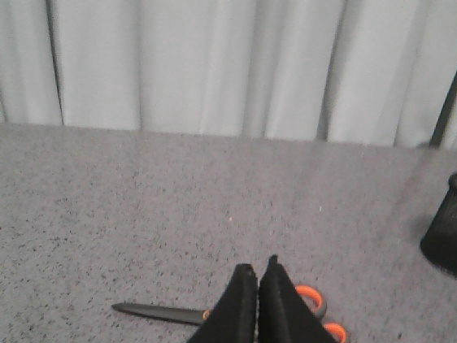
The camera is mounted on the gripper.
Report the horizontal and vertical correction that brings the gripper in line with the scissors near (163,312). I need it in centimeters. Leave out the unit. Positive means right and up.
-7.9, -15.2
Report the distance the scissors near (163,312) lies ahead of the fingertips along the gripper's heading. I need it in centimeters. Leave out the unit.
18.2
